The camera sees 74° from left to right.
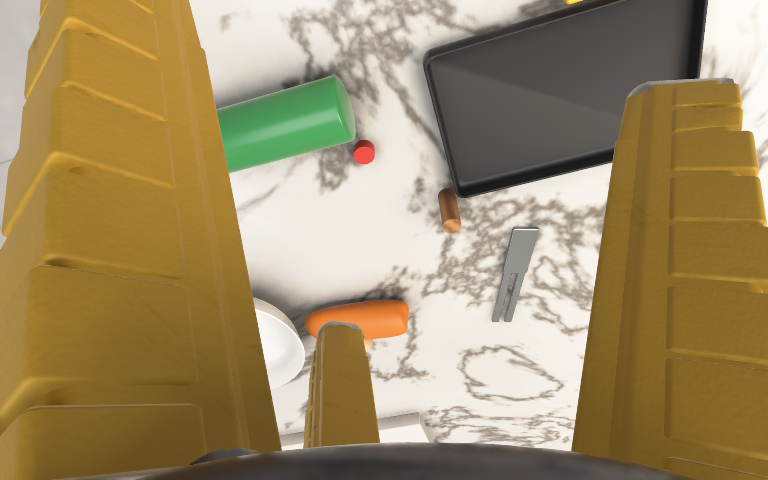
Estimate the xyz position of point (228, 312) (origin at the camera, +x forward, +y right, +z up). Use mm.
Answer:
(61, -19, -9)

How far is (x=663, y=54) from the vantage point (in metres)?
0.432

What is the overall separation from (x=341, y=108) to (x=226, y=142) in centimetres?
10.1

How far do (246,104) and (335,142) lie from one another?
81 millimetres

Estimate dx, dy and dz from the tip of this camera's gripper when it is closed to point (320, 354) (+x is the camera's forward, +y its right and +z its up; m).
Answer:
(0.022, -0.020, -0.053)

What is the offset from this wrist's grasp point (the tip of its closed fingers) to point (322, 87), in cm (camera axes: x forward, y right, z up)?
(27.7, -5.0, 10.5)

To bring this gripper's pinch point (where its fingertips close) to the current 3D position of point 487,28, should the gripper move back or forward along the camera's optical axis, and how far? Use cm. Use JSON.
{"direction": "forward", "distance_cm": 28.4}

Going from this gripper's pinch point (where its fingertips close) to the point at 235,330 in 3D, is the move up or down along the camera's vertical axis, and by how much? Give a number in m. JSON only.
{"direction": "down", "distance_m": 0.028}

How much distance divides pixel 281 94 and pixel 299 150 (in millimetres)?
47

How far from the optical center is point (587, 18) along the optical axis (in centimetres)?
41.2

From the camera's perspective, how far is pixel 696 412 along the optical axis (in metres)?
0.060

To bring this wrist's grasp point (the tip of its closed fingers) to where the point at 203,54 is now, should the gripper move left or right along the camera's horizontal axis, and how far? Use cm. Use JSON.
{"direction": "left", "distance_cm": 3.2}

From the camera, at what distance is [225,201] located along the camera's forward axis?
2.84 inches

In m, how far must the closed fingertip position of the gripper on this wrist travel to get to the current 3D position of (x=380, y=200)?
0.399

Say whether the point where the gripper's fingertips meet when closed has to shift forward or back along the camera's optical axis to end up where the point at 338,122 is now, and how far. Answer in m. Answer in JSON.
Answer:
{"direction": "forward", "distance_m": 0.277}

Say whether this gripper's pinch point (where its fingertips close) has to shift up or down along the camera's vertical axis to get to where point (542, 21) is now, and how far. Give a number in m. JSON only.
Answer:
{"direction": "up", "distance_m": 0.153}

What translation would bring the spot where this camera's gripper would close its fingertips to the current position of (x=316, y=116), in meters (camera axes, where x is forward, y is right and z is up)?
(0.276, -0.055, 0.081)

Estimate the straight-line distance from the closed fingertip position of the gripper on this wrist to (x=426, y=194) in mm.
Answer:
397

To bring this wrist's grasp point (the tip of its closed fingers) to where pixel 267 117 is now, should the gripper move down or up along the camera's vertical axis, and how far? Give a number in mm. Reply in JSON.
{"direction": "up", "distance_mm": 82}

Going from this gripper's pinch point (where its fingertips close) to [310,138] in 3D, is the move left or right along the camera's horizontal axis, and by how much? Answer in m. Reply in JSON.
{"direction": "left", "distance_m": 0.061}
